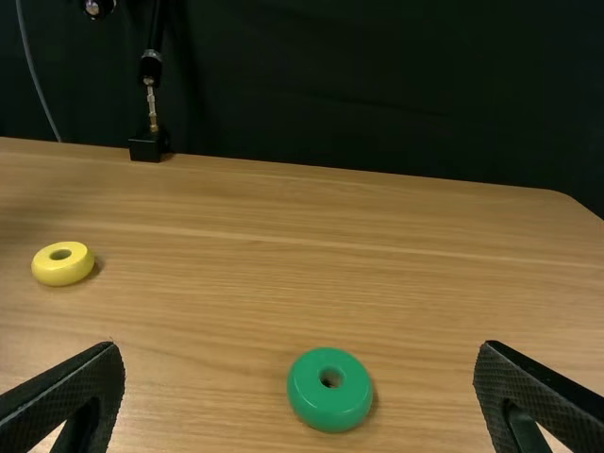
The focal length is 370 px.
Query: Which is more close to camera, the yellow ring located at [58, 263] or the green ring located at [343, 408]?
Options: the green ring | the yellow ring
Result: the green ring
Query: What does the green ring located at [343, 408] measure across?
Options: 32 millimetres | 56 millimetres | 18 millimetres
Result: 56 millimetres
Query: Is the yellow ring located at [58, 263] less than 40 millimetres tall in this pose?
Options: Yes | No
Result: Yes
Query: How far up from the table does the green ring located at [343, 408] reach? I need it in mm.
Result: 22 millimetres.
